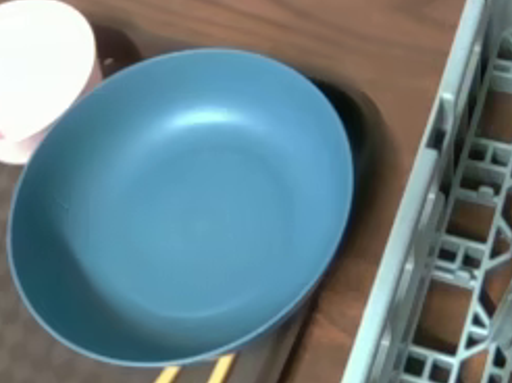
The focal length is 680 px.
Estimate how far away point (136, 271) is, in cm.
41.3
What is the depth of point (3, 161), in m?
0.45
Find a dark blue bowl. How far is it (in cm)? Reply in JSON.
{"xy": [182, 200], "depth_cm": 43.0}
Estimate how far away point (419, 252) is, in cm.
33.3
